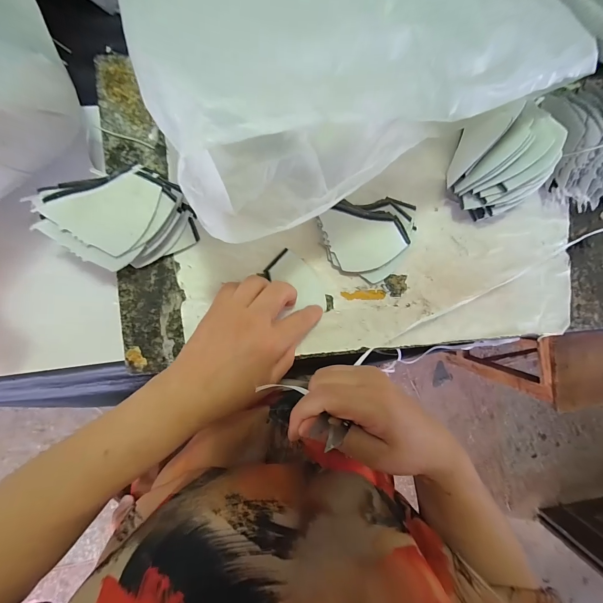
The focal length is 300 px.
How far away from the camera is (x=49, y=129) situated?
0.244m

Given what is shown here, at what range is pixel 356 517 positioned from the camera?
26.7 cm

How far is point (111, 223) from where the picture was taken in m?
0.256

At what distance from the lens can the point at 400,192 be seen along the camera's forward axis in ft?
1.061

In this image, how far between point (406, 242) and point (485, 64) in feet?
0.506

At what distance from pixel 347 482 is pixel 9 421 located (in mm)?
1197

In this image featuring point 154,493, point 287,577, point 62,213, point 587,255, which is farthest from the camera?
point 587,255

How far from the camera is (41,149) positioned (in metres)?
0.252

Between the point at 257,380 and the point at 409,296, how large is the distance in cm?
19.0

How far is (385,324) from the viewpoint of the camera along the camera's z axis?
0.332 m

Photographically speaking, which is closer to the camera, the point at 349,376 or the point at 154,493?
the point at 349,376

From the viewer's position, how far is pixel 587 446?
131.8 cm

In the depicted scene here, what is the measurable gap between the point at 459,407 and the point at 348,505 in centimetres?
110.7

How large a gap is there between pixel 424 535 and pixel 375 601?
115 mm

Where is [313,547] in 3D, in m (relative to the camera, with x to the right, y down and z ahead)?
(0.010, 0.193, 0.237)

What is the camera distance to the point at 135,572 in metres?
0.194

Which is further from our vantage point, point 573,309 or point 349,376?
point 573,309

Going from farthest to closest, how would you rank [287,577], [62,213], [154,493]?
1. [154,493]
2. [62,213]
3. [287,577]

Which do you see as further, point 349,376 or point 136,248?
point 136,248

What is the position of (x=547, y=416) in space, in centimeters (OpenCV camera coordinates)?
(101.1, 47.4, 124.6)

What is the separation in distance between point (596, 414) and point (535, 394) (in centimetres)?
92.0

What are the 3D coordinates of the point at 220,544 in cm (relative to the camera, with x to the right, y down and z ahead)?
(-5.7, 17.0, 21.2)

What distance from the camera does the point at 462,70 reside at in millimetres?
185
